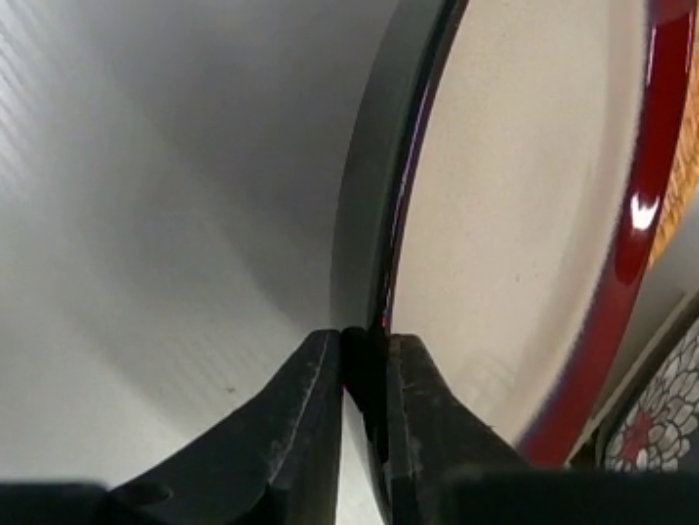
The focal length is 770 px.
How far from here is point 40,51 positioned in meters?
0.199

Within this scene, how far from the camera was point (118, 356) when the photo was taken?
0.755 ft

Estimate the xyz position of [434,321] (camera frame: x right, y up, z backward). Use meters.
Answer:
(0.023, -0.016, -0.206)

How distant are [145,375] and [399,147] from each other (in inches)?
5.67

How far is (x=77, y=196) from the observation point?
212mm

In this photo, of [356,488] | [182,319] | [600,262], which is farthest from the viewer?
[356,488]

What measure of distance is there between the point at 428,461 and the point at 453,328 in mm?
138

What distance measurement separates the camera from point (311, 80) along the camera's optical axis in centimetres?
24.8

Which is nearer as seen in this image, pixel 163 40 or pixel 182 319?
pixel 163 40

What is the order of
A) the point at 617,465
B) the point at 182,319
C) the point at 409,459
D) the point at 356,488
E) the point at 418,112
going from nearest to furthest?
the point at 409,459
the point at 418,112
the point at 182,319
the point at 356,488
the point at 617,465

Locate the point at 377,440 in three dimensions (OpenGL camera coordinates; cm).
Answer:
(0.5, -3.1, -13.4)

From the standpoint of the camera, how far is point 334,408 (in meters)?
0.132

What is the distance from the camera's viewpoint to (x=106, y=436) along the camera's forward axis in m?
0.233

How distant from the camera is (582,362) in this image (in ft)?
0.904

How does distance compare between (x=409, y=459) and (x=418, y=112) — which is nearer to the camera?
(x=409, y=459)

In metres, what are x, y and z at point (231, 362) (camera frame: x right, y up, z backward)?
(-0.038, -0.033, -0.254)

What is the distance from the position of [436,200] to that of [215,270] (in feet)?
0.272

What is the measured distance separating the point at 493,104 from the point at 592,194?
78mm

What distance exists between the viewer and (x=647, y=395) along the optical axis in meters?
0.345

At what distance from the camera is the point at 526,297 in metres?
0.251

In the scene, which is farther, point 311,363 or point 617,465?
point 617,465

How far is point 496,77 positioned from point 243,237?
96 millimetres

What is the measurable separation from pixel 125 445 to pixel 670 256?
0.302 metres
